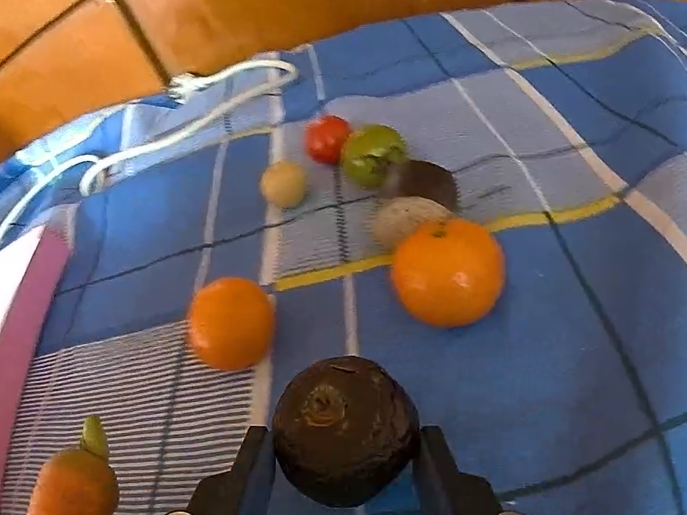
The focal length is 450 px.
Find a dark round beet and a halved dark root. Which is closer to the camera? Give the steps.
Dark round beet: at (346, 429), depth ~ 11.2 cm
Halved dark root: at (428, 182), depth ~ 17.0 cm
Depths: 11.2 < 17.0
Answer: dark round beet
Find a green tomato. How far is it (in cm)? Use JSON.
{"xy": [372, 155], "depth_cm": 20.4}
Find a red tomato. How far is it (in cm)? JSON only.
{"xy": [327, 139], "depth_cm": 23.9}
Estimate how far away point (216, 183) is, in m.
0.272
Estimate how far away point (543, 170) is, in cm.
19.6
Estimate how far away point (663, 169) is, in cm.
15.2
